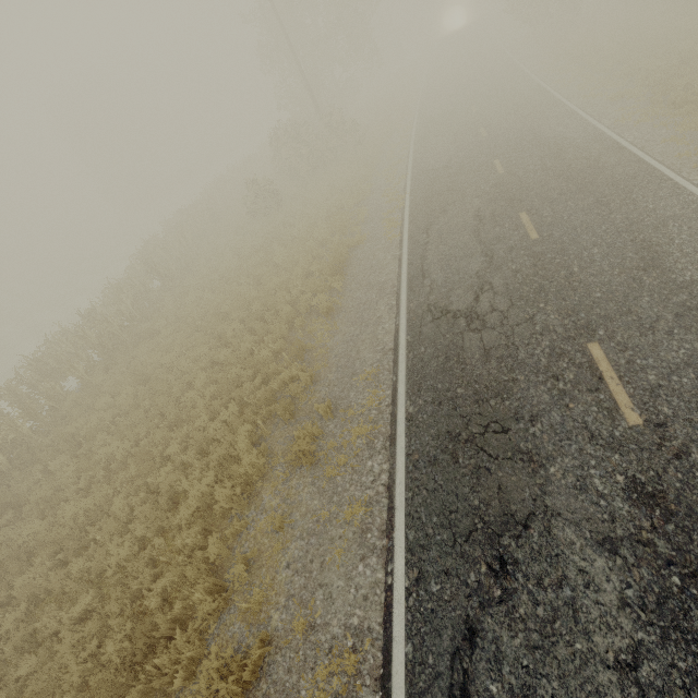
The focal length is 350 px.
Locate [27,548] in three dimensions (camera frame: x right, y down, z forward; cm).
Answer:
(-794, 492, 862)

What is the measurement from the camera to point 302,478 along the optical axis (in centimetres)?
708

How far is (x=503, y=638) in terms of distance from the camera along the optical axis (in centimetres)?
413

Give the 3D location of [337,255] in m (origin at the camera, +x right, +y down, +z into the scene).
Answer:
(-0.40, -3.24, 12.13)

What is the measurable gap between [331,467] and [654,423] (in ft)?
17.5

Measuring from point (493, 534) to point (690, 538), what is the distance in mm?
2175

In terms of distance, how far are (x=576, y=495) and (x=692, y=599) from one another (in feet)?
4.52

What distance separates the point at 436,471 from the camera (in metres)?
5.91

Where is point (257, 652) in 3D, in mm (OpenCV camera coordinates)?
(-1315, 4386, 5039)

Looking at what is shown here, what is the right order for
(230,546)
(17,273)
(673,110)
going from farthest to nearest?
(17,273) → (673,110) → (230,546)

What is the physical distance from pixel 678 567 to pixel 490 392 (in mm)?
3272

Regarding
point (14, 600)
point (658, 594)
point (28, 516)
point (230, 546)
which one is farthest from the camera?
point (28, 516)

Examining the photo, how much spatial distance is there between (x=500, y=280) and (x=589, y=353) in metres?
3.03

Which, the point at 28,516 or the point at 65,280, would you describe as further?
the point at 65,280

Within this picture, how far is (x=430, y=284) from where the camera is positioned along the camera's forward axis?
32.1 feet

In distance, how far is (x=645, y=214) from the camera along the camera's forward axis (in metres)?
8.45

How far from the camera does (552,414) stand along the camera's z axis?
5.77 meters

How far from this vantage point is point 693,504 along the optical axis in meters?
4.30

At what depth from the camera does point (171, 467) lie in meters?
8.48

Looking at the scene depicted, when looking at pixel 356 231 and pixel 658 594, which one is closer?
pixel 658 594

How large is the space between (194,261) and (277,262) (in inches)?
329

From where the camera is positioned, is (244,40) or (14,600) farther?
(244,40)
